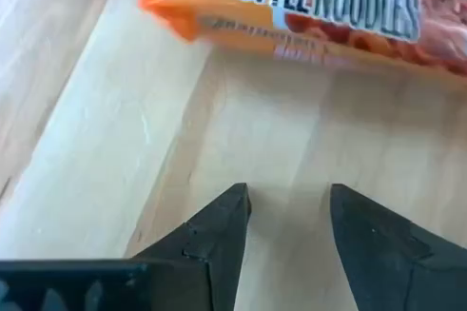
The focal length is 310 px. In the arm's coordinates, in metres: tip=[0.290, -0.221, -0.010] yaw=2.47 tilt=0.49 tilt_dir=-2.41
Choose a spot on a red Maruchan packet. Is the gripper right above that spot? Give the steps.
Red Maruchan packet: pixel (463, 24)
Spot straight below the gripper: (288, 196)
Offset right in the image ~ 0.047 m
Offset up in the image ~ 0.050 m
Image right, in the arm's axes = (cos(yaw), sin(yaw)) = (cos(2.47), sin(2.47)) = (-0.783, 0.622)
Image up, in the arm's axes = (-sin(yaw), cos(yaw)) = (-0.622, -0.783)
Move = offset right * image right + offset up * image up = 0.047 * (-0.783, 0.622) + 0.050 * (-0.622, -0.783) = (-0.068, -0.010) m
Target = tip + move = (0.290, -0.221) + (-0.068, -0.010) = (0.222, -0.231) m
Distance to move = sqrt((-0.068)**2 + (-0.010)**2) = 0.069 m
Lined up (within 0.02 m)? 0.069 >= 0.02, so no
